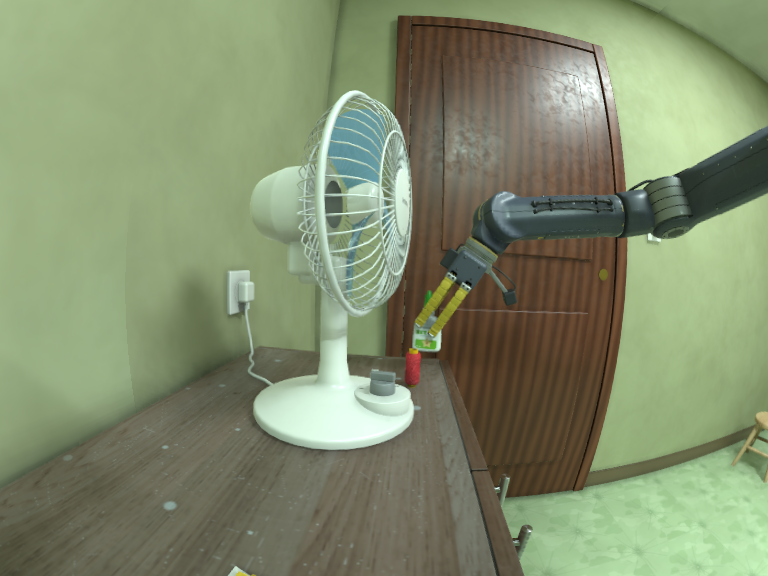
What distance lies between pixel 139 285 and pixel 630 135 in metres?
1.70

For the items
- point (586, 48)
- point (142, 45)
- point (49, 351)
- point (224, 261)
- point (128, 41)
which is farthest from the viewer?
point (586, 48)

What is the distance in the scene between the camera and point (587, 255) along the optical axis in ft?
3.55

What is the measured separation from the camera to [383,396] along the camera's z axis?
37.8 cm

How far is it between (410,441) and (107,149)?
19.06 inches

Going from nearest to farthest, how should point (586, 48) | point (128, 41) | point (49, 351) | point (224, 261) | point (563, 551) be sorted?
point (49, 351) < point (128, 41) < point (224, 261) < point (563, 551) < point (586, 48)

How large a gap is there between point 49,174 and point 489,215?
1.966ft

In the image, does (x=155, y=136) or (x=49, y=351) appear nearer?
(x=49, y=351)

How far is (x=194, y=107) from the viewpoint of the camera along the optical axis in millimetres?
407

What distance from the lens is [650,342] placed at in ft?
3.62

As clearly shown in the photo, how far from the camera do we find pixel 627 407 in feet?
3.71

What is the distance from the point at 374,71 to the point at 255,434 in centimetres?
130.9

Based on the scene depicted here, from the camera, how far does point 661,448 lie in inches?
44.27

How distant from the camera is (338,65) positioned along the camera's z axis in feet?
3.71

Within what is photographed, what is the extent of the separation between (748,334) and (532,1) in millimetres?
2143

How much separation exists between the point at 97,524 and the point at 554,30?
1.91m

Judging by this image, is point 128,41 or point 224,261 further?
point 224,261

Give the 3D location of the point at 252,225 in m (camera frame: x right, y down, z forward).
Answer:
(-0.287, -0.136, 0.672)

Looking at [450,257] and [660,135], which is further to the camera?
[660,135]

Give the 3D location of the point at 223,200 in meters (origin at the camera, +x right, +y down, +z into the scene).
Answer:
(-0.296, -0.161, 0.543)

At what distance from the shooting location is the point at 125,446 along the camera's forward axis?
0.24 metres

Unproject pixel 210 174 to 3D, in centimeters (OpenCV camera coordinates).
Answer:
(-29.8, -19.5, 48.9)

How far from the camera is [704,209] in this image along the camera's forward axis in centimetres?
35.5
